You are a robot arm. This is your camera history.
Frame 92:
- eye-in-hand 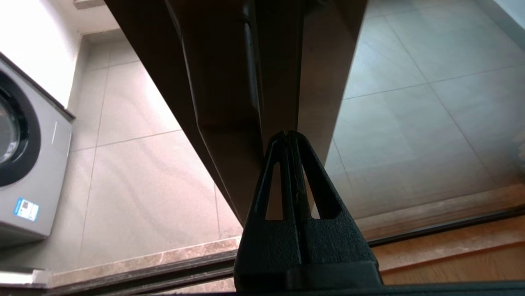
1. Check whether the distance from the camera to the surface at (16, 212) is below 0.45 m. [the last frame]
Nope.
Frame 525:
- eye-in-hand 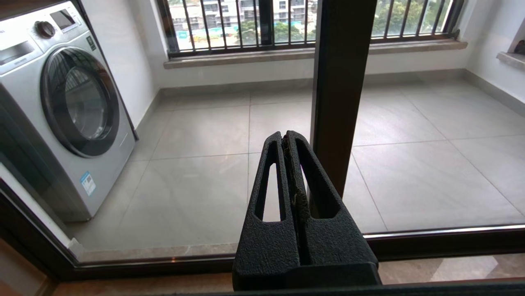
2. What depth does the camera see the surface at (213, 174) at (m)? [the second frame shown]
Approx. 1.404 m.
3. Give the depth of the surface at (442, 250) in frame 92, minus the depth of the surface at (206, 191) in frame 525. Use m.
-0.314 m.
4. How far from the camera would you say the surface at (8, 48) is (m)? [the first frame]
Approx. 1.100 m.
